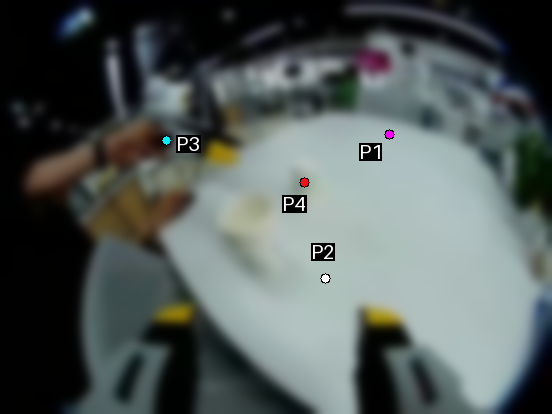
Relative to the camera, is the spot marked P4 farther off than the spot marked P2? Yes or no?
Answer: yes
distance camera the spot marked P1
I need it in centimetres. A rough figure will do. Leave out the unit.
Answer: 61
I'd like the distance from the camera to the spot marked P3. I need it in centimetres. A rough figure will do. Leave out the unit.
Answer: 22
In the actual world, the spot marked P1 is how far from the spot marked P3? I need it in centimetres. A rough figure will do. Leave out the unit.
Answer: 81
